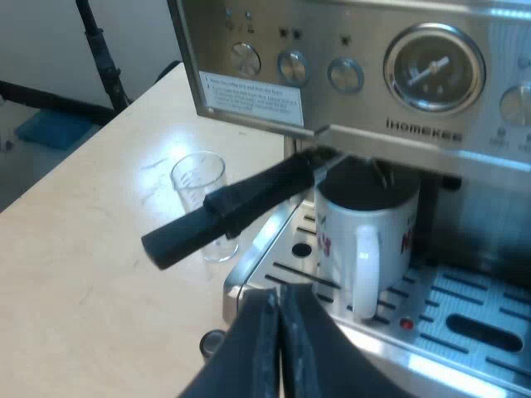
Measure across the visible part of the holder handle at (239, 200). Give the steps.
Physical size ≈ 2.8 cm
Opposite edges: (232, 184), (251, 223)
Apparent size = √((251 − 232)² + (223 − 184)²) = 43 px
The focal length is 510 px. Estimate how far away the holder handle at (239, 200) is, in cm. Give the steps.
Depth = focal length × physical size ÷ apparent size = 510 × 2.8 ÷ 43 = 33.2 cm
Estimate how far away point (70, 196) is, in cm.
65.2
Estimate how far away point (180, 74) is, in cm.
84.8
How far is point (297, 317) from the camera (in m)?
0.094
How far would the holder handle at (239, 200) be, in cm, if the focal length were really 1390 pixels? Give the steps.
Depth = focal length × physical size ÷ apparent size = 1390 × 2.8 ÷ 43 = 90.5 cm
